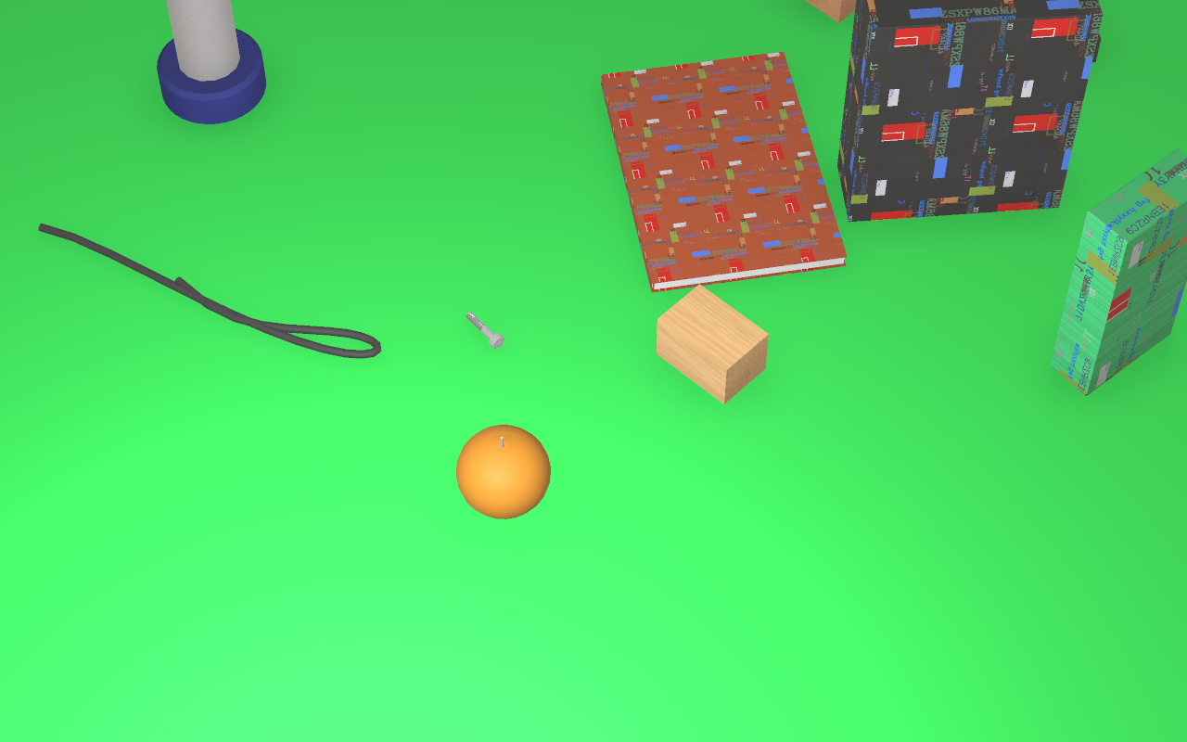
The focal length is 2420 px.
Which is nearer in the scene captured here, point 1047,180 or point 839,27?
point 1047,180

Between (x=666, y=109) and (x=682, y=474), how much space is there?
34.6 cm

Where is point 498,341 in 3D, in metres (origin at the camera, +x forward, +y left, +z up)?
(1.795, 0.070, 0.022)

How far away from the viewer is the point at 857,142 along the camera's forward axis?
180.6 centimetres

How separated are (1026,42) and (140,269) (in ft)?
2.234

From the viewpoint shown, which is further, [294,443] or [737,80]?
[737,80]

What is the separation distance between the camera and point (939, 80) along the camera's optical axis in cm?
175.6

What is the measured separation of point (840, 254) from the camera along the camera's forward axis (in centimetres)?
184.0

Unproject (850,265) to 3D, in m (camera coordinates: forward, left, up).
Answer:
(1.848, -0.196, 0.080)

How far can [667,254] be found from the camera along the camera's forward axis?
1.841 metres

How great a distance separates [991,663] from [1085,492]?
6.33 inches

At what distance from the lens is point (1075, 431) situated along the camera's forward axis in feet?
5.753

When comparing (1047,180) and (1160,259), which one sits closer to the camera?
(1160,259)

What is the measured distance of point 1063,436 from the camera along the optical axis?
5.745ft

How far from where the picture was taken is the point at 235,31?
190.9 centimetres

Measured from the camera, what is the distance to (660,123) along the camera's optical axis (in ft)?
6.307

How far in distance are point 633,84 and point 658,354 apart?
0.875 ft
